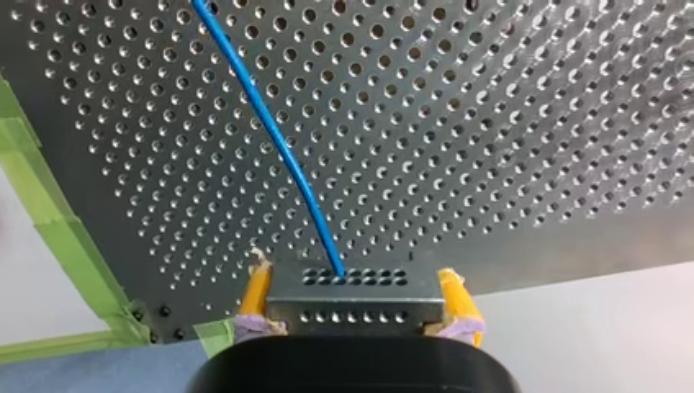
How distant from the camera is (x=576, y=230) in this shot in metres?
0.392

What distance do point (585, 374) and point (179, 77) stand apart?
44.9 centimetres

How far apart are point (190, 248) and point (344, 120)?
0.589ft

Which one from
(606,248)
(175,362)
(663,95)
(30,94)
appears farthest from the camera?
(175,362)

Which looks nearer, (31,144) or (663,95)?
(663,95)

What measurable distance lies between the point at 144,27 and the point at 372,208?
0.206 m

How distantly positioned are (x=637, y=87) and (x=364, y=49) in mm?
186

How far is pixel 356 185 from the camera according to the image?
38.3cm

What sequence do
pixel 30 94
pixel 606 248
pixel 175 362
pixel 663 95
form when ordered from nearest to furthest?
pixel 663 95, pixel 30 94, pixel 606 248, pixel 175 362

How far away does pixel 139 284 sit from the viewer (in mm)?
452

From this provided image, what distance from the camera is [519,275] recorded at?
42.0cm

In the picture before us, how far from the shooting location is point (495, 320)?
44.9 centimetres

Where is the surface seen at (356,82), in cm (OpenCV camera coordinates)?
(0.5, -8.8, 34.0)

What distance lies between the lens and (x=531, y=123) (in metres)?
0.351

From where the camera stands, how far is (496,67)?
0.329 meters

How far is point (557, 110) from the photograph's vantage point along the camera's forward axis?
0.342 m

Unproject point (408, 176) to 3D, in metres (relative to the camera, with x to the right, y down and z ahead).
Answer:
(0.045, -0.026, 0.376)

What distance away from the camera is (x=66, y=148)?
0.381 m

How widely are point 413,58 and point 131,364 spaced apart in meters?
0.509

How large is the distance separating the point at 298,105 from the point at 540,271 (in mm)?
243

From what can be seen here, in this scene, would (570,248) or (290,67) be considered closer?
(290,67)

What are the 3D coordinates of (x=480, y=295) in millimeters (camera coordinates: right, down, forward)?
(116, 75, 435)

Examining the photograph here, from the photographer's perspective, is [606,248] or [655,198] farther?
[606,248]
